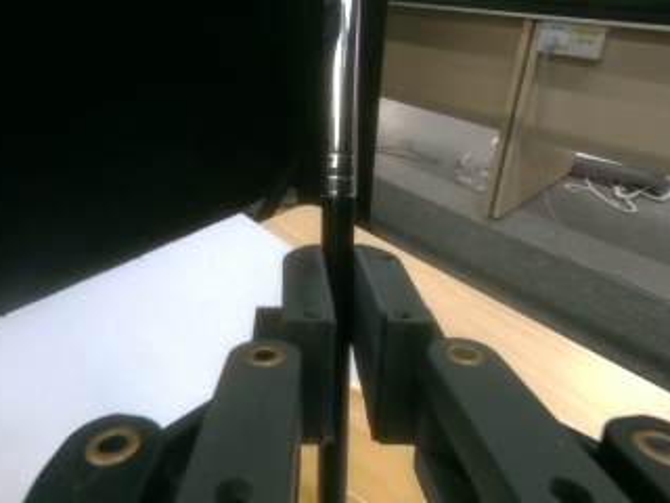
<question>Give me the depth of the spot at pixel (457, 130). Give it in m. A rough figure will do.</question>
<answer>2.6</answer>
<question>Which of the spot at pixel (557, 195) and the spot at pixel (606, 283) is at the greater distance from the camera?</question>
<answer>spot at pixel (557, 195)</answer>
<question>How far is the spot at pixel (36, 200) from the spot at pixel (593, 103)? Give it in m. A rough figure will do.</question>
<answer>1.5</answer>
